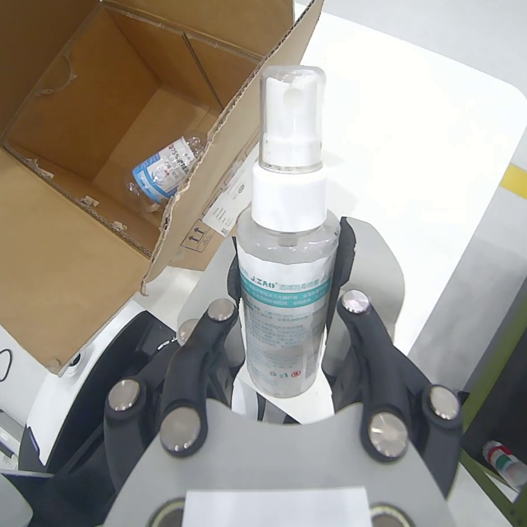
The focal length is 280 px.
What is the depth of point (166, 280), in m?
0.438
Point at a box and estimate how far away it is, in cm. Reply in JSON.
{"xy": [80, 80], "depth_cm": 37.3}
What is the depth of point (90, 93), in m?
0.394
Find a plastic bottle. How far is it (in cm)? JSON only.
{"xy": [286, 233], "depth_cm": 9.3}
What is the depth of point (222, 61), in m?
0.320
